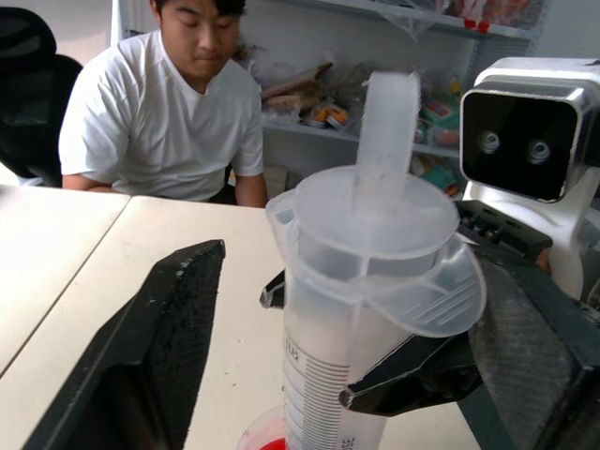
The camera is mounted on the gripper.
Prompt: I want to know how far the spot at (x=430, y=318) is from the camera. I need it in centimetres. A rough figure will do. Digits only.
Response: 8

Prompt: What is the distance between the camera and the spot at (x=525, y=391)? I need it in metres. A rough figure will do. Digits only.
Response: 0.07

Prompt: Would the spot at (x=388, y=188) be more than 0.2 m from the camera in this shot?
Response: no

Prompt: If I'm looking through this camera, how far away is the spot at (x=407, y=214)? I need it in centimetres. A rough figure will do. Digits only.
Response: 8

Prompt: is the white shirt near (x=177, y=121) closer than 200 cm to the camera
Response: yes

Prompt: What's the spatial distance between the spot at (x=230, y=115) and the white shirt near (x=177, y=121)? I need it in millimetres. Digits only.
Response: 149

